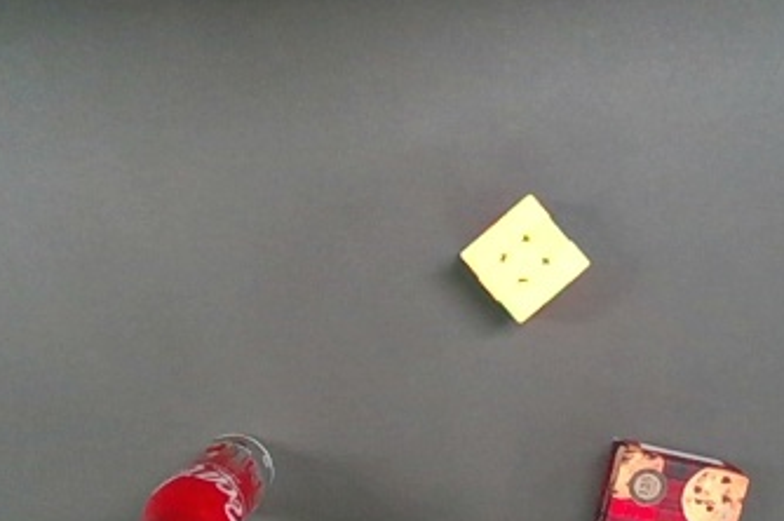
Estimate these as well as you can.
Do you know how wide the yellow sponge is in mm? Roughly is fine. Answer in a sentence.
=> I'd say 55mm.
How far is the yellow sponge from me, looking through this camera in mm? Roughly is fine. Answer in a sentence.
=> It's roughly 547mm from the lens.
